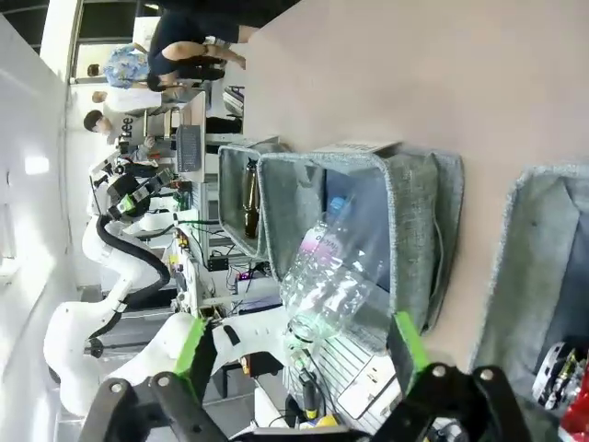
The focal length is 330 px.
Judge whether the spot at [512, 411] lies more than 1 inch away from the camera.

yes

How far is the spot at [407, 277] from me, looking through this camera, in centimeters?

That's 30.5 centimeters.

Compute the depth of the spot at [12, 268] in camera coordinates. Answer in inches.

The camera is 95.2 inches from the spot at [12, 268].

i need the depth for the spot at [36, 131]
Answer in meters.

I'd estimate 3.104 meters.

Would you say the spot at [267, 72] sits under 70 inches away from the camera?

yes

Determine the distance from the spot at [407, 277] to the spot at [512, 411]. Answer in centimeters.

That's roughly 23.9 centimeters.

